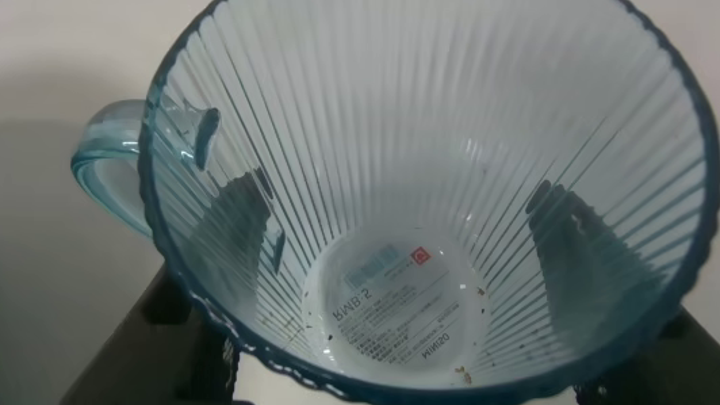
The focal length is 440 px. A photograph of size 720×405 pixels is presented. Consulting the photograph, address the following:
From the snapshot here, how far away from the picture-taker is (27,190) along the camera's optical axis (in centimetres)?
19.2

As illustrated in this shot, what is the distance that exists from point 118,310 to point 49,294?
0.030 metres

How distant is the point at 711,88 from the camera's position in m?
0.218

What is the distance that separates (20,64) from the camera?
0.711ft

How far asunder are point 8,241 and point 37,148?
0.146 ft

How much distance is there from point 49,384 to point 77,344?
0.016 metres

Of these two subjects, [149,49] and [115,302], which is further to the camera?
[149,49]

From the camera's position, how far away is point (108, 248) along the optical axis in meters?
0.182

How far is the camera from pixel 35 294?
175 mm

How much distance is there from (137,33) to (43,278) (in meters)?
0.128

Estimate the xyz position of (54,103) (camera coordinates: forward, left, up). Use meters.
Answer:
(0.209, 0.146, 0.047)

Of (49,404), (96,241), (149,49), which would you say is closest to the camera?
(49,404)

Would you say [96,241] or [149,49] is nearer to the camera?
[96,241]

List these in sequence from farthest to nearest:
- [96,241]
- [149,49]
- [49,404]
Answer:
[149,49], [96,241], [49,404]

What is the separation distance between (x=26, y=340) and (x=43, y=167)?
76 millimetres

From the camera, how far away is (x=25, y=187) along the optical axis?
19.2 cm

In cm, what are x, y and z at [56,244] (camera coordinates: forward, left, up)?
(18.3, 12.8, -1.8)

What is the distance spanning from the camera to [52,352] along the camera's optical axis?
0.166m

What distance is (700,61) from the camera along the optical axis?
8.81 inches

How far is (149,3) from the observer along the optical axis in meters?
0.233

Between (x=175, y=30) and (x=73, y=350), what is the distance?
0.158 m

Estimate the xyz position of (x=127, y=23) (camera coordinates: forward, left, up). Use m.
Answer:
(0.228, 0.120, 0.092)
